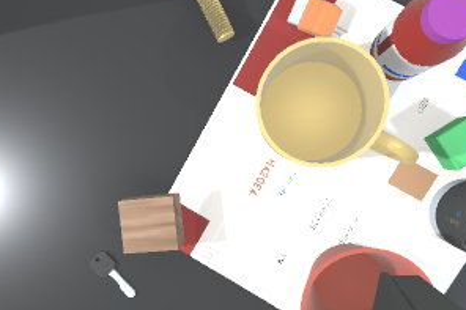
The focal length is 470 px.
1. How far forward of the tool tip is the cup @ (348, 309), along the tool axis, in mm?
199 mm or so.
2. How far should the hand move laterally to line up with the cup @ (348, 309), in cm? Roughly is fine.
My estimate is 14 cm to the right.
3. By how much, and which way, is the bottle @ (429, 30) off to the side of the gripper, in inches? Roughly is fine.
Maybe 5 in to the right.
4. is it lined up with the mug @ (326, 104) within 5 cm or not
no
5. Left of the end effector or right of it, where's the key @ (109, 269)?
Left.
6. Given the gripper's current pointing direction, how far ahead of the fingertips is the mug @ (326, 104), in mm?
Around 263 mm to go.
